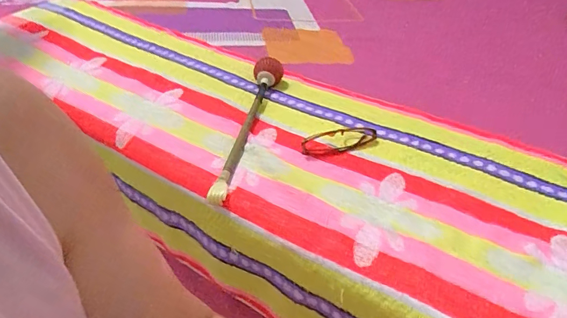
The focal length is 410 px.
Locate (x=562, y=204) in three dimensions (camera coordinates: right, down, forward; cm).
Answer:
(39.8, 6.5, 58.2)

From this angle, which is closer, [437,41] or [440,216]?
[440,216]

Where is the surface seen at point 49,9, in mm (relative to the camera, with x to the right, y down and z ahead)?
(-600, -382, 1046)

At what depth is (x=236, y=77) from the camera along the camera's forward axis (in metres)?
0.844

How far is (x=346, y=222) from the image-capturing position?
0.558m

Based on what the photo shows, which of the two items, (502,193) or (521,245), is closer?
(521,245)

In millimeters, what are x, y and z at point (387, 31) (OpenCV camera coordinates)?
(297, -366, 1170)

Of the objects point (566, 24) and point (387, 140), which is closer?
point (387, 140)

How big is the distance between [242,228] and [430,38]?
805 mm

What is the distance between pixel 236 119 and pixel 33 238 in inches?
21.64

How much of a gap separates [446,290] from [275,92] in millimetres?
482

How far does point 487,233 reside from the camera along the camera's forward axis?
0.542 metres

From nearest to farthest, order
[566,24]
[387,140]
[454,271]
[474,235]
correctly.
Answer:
[454,271]
[474,235]
[387,140]
[566,24]

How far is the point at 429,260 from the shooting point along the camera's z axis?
0.506 m

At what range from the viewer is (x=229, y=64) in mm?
902

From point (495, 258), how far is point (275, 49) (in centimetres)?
75.4

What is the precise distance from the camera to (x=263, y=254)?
0.581 metres

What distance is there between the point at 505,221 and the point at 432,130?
22.0 cm

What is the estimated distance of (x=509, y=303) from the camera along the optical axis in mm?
459

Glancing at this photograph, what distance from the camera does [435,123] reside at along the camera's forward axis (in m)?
0.743

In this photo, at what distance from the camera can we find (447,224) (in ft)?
1.826

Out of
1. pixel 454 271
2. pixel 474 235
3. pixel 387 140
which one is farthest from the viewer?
pixel 387 140

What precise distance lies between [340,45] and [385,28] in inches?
9.53
